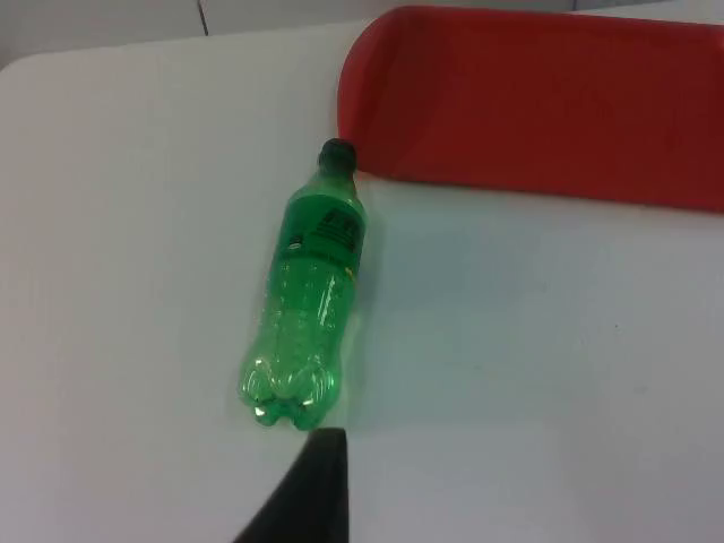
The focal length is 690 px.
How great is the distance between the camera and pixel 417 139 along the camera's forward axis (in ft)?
1.98

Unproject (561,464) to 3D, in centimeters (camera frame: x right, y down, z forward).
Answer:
(11.6, 10.7, 41.3)

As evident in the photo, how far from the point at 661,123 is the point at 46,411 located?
1.736ft

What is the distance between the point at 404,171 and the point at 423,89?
0.378 feet

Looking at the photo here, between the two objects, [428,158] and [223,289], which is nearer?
[223,289]

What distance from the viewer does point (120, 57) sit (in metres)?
0.72

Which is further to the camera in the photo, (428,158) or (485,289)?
(428,158)

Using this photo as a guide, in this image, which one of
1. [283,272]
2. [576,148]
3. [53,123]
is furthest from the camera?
[53,123]

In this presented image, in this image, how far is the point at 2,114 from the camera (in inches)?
26.15

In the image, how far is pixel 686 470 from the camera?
40.7 centimetres

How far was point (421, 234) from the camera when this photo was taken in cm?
53.7

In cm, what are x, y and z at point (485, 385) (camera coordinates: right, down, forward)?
(7.7, 6.5, 44.9)

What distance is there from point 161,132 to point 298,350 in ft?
1.06

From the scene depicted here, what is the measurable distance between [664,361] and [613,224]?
0.407 feet

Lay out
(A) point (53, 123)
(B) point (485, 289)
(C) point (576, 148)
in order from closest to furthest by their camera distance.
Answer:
(B) point (485, 289), (C) point (576, 148), (A) point (53, 123)

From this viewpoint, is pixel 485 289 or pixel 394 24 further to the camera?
pixel 394 24

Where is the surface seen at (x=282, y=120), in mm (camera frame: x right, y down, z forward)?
(-77, -150, 637)

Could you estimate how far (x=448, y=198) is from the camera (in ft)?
1.84

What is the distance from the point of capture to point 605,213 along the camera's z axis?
54.1 cm

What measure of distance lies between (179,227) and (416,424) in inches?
10.06

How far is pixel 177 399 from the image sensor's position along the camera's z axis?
455 mm

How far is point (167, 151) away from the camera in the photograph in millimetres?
618

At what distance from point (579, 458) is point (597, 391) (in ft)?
0.16
